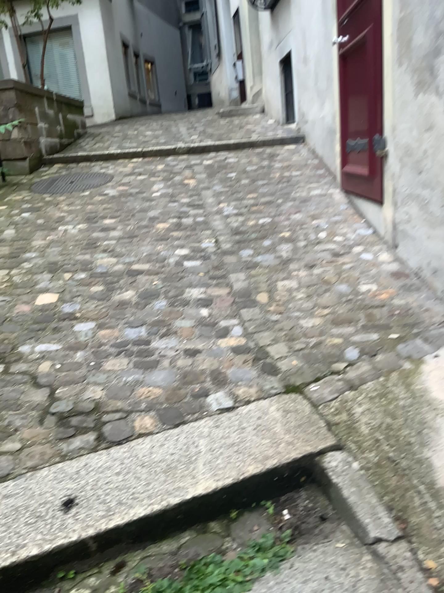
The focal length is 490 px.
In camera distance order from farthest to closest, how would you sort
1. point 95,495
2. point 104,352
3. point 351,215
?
point 351,215 > point 104,352 > point 95,495

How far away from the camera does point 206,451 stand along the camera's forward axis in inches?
58.7

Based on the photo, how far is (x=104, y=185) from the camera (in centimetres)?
451

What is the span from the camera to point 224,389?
1799 mm

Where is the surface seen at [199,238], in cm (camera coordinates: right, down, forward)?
(-14, -33, 314)

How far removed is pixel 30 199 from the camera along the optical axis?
420 cm

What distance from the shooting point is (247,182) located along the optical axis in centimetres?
424

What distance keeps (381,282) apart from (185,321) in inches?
37.5

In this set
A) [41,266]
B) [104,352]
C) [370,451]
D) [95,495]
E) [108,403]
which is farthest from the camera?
[41,266]

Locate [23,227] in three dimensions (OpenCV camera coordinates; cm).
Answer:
(-141, -45, 349)

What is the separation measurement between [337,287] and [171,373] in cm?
95

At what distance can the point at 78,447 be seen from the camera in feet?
4.99

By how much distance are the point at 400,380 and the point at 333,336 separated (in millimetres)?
367

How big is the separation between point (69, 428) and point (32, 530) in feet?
1.31

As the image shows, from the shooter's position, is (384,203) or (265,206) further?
(265,206)

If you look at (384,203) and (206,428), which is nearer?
(206,428)

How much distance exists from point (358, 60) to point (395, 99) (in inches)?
25.2

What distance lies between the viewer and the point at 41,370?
195cm

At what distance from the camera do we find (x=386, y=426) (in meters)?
1.56

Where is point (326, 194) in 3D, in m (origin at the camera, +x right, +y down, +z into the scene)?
(0.79, -0.72, 3.71)

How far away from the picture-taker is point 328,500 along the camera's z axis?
1.35 metres

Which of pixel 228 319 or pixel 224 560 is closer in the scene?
pixel 224 560

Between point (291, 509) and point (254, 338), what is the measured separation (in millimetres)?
821
